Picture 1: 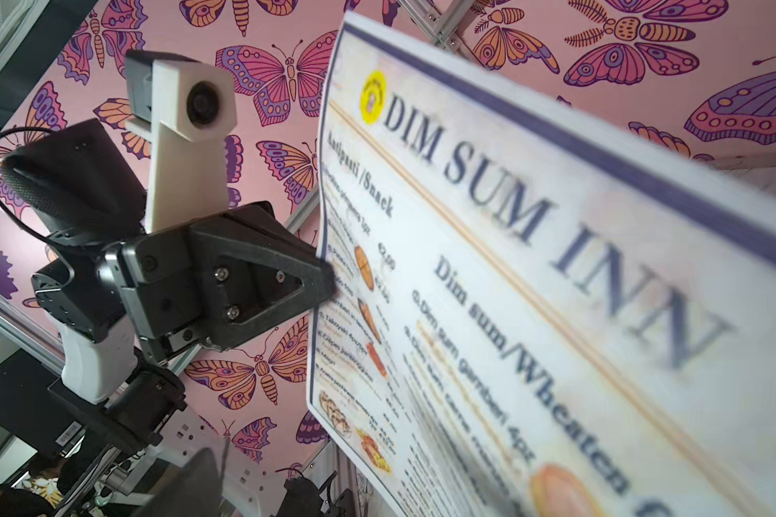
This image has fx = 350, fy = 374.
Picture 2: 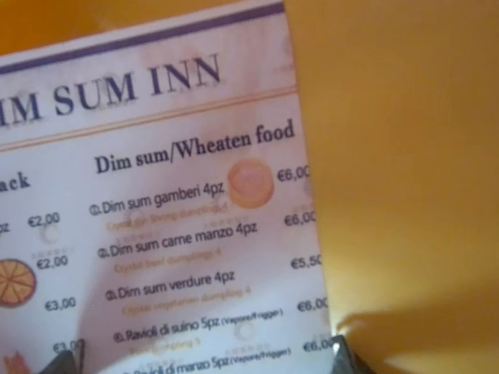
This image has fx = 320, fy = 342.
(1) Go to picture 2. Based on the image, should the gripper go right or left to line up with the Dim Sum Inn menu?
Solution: left
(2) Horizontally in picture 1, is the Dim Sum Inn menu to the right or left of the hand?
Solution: right
